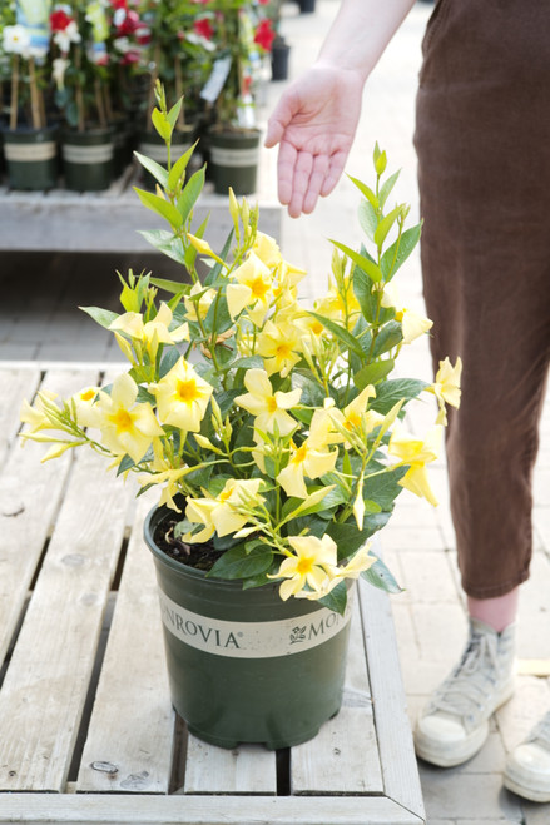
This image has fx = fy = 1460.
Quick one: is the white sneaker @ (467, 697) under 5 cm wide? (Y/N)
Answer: N
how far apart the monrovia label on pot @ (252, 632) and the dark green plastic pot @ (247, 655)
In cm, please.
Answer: 3.0 cm
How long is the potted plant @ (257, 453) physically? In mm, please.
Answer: 637 mm
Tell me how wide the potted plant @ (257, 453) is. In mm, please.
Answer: 410 mm
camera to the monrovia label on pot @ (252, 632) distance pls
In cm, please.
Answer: 150.4 cm
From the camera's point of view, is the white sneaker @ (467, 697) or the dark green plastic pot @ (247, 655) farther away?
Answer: the white sneaker
